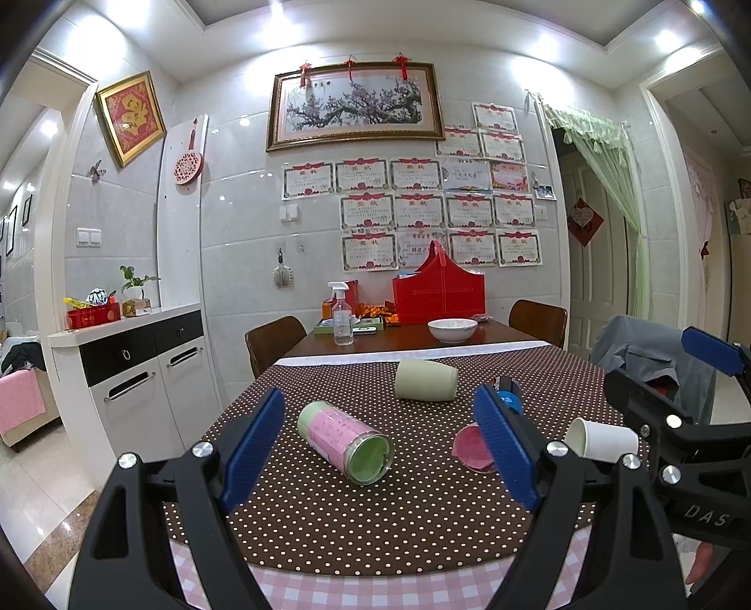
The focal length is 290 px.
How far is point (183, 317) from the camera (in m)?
1.270
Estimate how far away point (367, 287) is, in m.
1.467
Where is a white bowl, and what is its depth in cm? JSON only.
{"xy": [449, 329], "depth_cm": 89.6}
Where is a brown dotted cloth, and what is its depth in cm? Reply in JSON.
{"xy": [431, 515], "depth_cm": 24.2}
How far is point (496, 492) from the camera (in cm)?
26.0
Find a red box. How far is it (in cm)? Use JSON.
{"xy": [441, 291], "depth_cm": 126.8}
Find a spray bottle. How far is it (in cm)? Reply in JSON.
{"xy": [340, 312], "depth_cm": 99.4}
